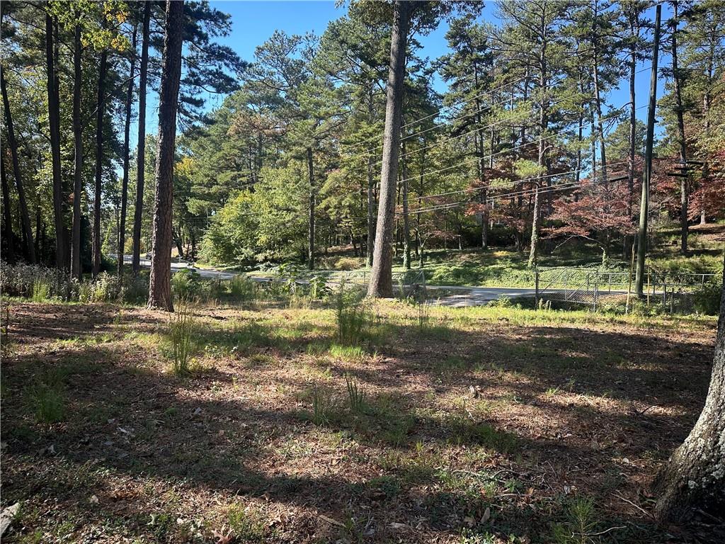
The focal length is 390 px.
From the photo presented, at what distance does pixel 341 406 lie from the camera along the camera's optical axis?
3.40 metres

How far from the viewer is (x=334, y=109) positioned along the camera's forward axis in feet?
76.3

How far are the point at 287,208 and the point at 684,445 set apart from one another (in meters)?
28.9

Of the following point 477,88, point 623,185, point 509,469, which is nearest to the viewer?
point 509,469

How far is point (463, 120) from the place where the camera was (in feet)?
86.9

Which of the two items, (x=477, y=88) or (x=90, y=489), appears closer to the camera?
(x=90, y=489)

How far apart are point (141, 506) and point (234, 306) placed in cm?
779

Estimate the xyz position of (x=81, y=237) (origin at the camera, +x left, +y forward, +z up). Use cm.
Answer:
(1433, 2000, 175)

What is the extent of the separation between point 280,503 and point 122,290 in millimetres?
9175

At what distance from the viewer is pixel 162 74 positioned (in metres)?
7.76

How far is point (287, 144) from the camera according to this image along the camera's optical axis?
28828 millimetres

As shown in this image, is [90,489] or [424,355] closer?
[90,489]

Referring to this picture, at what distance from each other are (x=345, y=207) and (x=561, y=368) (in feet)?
80.6

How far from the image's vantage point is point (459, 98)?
27.7 metres

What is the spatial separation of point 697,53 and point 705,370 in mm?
24824

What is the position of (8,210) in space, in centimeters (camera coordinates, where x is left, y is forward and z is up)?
(1476, 1636, 259)

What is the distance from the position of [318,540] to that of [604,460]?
1.97m

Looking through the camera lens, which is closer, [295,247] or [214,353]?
[214,353]

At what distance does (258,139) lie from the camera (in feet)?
128

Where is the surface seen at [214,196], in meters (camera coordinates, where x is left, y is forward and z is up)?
(15.69, 41.66, 8.02)

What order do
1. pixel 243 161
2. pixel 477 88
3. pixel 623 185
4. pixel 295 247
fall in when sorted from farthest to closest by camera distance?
pixel 243 161, pixel 295 247, pixel 477 88, pixel 623 185

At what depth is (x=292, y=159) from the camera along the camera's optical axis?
96.7ft

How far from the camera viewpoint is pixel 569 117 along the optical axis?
24.7 m
